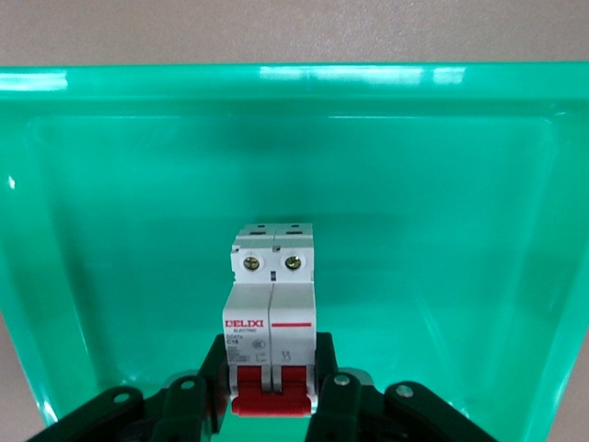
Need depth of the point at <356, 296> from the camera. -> 22.1 cm.
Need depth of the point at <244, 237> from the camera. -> 16.7 cm.
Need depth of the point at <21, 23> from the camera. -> 17.6 cm.
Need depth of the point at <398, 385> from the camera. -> 11.1 cm.
